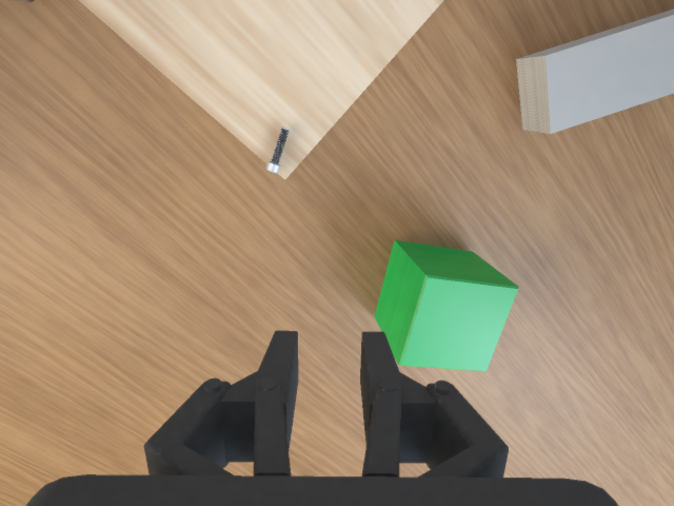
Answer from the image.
Find which of the block seen at (597, 75) and the spot at (313, 390) lies farther from the camera. Answer in JSON.
Answer:
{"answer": "spot at (313, 390)"}
Report the point-to-point distance between the bolt seen at (278, 152) and the block seen at (597, 75). [inches] Answer in JSON.
Answer:
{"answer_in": 5.6}
What's the range from the camera to the spot at (500, 33) (inches)? Answer in JSON.
Answer:
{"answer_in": 7.3}
What is the distance between the camera and the spot at (666, 125) (inches)? Answer in JSON.
Answer:
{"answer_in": 8.5}
Estimate how far from the lens the spot at (583, 100) is. [inches] Answer in JSON.
Answer:
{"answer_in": 7.1}
For this image, determine the depth of the cube seen at (442, 307). [inches] Answer in JSON.
Answer:
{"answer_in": 7.0}
The bolt seen at (278, 152) — depth (inches)? Answer in JSON.
Answer:
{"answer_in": 7.2}
